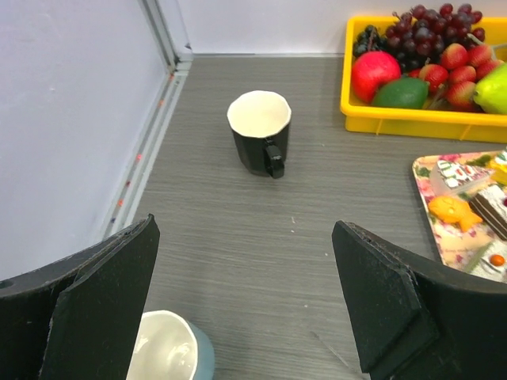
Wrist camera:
Q: How far does the hand need to go straight ahead to be even with the cup at (259, 115)? Give it in centimetres. Leave out the unit.
A: 28.1
Q: lateral delta fingertips to the cup at (259, 115)
Give it in centimetres.
A: 1.3 right
Q: Is the orange fish-shaped pastry less than 50 cm from the gripper's fingertips? (Y/N)
A: Y
